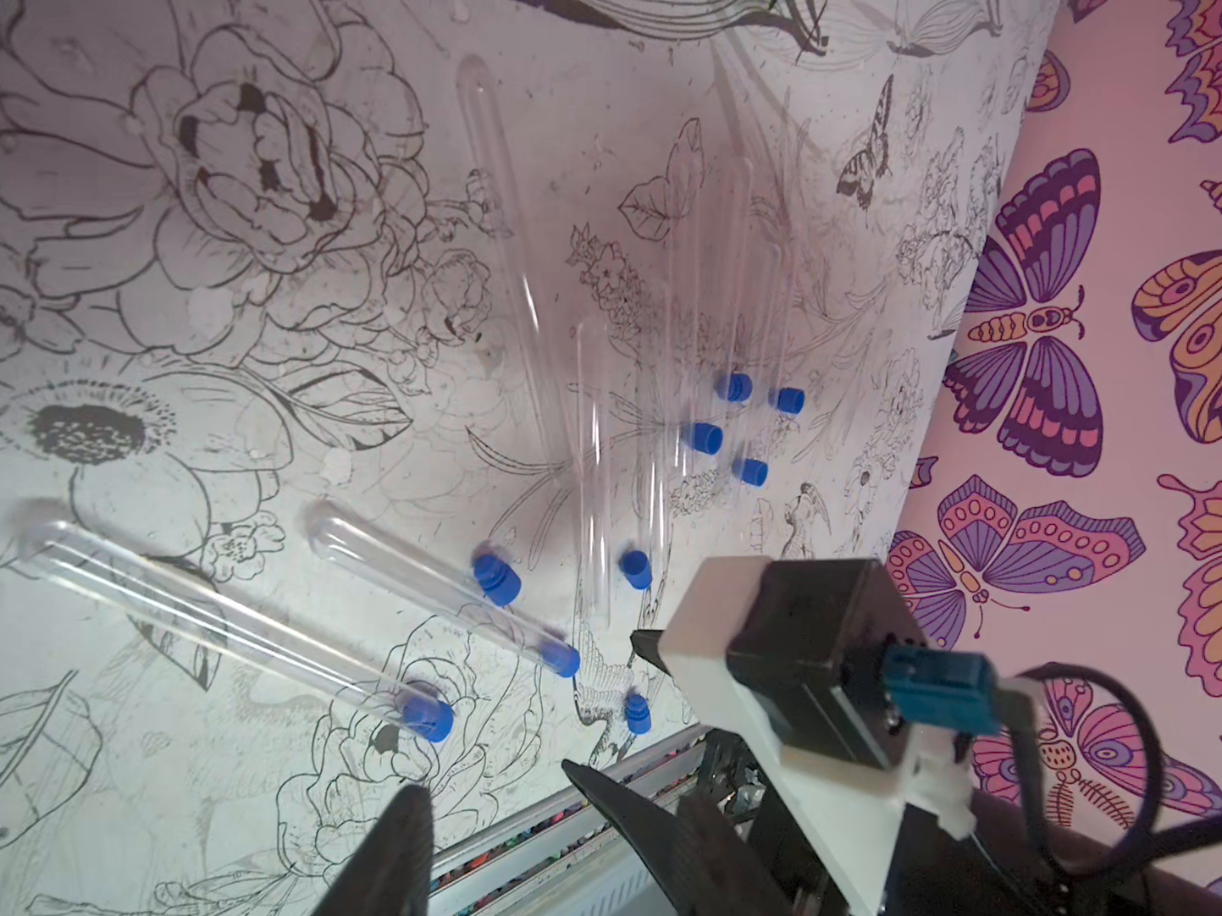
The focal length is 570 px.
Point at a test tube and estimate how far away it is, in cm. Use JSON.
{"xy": [80, 559], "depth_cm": 15.3}
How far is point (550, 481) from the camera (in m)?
0.27
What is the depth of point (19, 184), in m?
0.13
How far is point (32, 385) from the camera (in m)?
0.14
